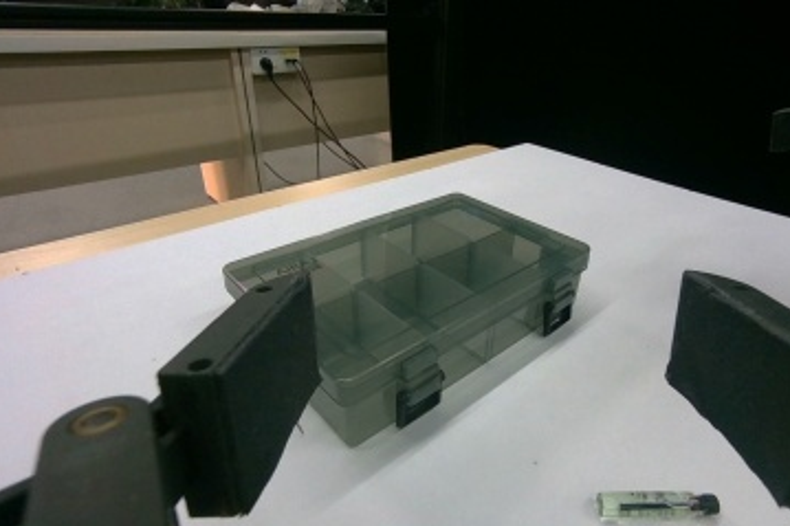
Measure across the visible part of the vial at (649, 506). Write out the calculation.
Actual size ≈ 5.0 cm
Edges: (597, 506), (718, 506)
Apparent size = 718 − 597 = 121 px
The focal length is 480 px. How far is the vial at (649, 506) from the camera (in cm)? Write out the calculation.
Depth = focal length × actual size / apparent size = 480 × 5.0 / 121 = 19.8 cm
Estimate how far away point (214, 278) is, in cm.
35.3
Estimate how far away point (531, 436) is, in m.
0.240
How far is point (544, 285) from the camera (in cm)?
29.1
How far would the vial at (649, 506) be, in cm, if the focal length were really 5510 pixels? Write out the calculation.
Depth = focal length × actual size / apparent size = 5510 × 5.0 / 121 = 227.7 cm
